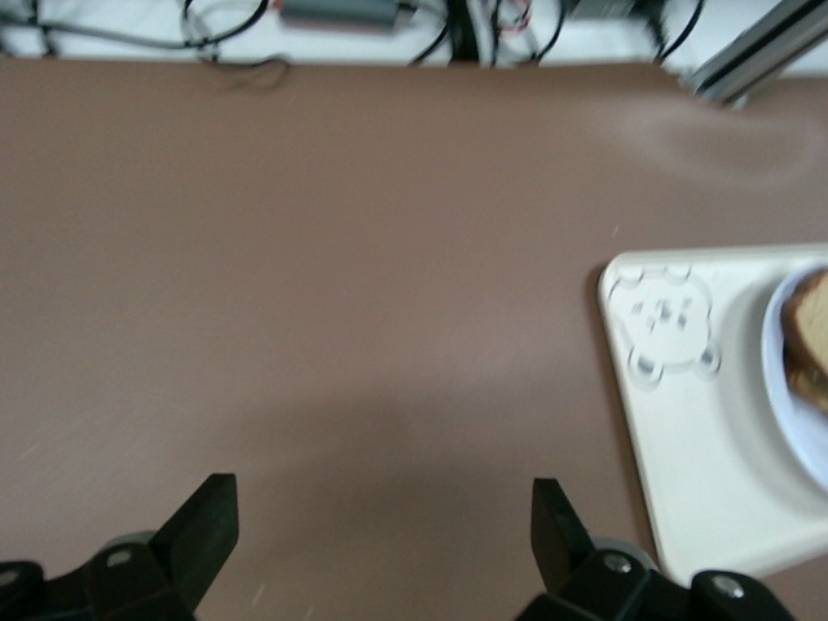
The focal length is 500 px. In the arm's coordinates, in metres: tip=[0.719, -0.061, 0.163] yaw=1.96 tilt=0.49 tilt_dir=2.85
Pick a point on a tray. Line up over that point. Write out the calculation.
Tray: at (734, 503)
Spot straight below the gripper: (319, 487)
Error right in the image: about 0.342 m
Error up in the image: about -0.026 m
Image right, in the arm's axes = (cos(yaw), sin(yaw)) = (cos(1.96), sin(1.96)) = (-0.379, 0.925)
Image up, in the arm's axes = (-sin(yaw), cos(yaw)) = (-0.925, -0.379)
Move = error right * image right + error up * image up = 0.342 * (-0.379, 0.925) + (-0.026) * (-0.925, -0.379) = (-0.106, 0.326) m
Target = tip + move = (0.719, -0.061) + (-0.106, 0.326) = (0.613, 0.265) m
Distance to move = sqrt((-0.106)^2 + 0.326^2) = 0.343 m
Lined up already (within 0.02 m)? 0.343 >= 0.02, so no
